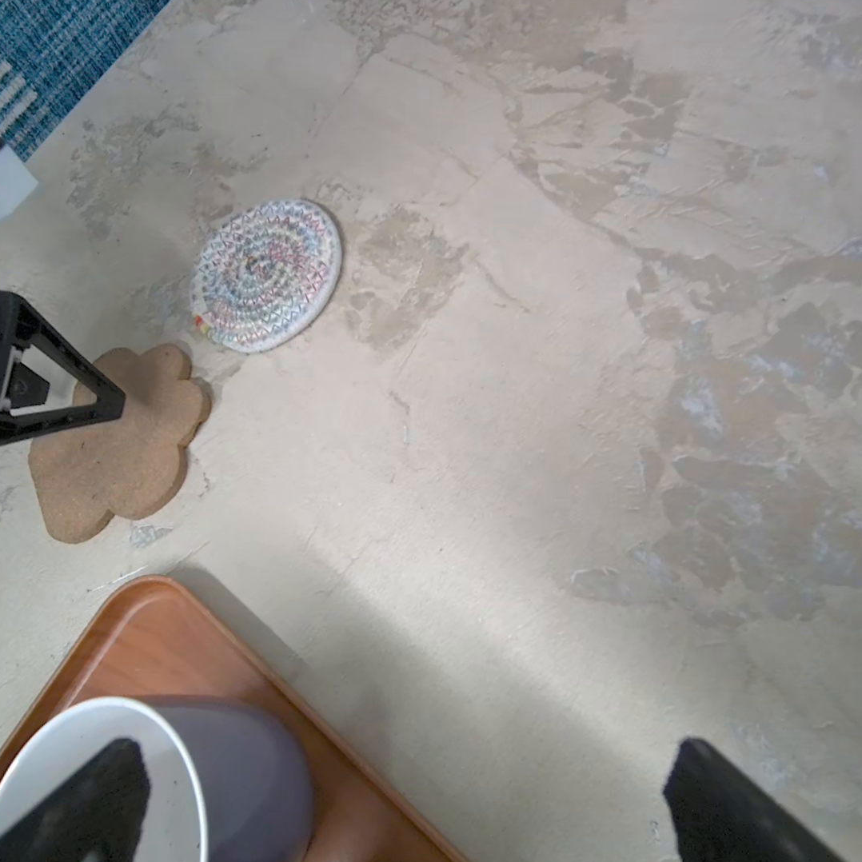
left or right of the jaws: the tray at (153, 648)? Left.
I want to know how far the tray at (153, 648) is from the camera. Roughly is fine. Around 280 millimetres.
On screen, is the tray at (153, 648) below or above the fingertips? Above.
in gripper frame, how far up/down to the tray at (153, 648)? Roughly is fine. 116 millimetres down.
